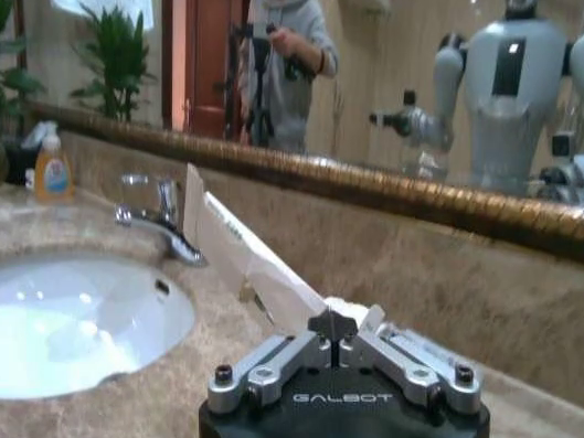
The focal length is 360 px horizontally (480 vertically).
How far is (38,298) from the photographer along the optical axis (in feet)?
2.04

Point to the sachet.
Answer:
(245, 258)

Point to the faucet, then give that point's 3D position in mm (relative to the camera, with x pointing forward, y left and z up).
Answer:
(160, 221), at (678, 241, -3)

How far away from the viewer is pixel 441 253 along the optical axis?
1.608 feet

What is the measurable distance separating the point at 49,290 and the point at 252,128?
1160mm

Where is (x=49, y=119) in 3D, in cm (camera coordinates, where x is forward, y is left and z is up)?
(117.5, 76.6, 23.7)

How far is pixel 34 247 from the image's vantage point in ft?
2.38

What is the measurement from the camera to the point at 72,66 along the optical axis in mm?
1440

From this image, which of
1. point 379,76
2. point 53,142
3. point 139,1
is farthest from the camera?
point 379,76

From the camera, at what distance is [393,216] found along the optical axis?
52.8 centimetres

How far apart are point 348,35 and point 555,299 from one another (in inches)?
93.20

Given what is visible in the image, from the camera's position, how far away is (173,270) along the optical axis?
69.0cm

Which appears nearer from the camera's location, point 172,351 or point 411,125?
point 172,351

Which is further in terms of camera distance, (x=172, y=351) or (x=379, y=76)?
(x=379, y=76)

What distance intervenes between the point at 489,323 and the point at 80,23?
1.60 meters

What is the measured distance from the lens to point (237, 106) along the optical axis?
1.73 metres

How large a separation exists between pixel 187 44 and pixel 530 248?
2531mm

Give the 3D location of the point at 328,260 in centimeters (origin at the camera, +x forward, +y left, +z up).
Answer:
(60.4, -6.2, -5.2)

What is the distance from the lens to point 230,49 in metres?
1.67
